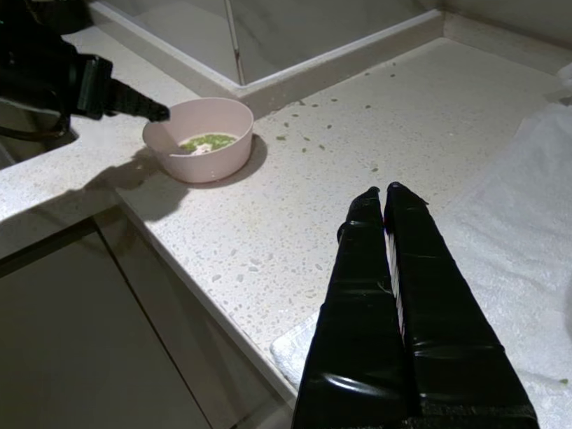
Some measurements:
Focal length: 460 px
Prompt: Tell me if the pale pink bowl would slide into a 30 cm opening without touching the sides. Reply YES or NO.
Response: YES

